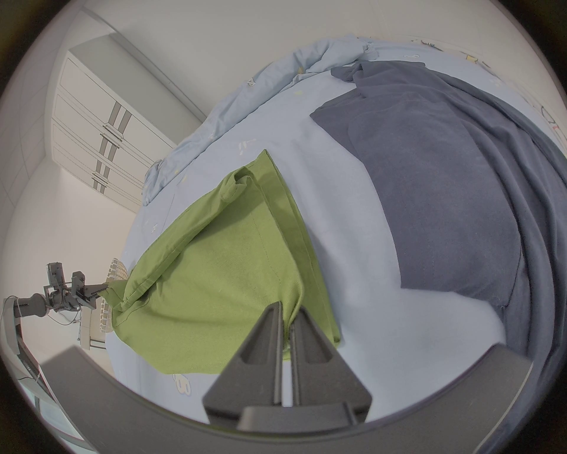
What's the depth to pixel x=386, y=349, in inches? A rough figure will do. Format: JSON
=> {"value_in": 3}
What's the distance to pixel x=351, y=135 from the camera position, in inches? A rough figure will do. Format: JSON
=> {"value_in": 6}
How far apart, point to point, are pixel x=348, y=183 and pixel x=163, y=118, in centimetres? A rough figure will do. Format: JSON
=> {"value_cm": 147}
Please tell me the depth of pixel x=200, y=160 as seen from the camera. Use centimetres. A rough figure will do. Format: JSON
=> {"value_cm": 45}
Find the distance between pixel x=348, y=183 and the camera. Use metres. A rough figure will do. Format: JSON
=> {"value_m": 0.14}
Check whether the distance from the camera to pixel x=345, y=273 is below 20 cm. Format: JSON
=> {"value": true}
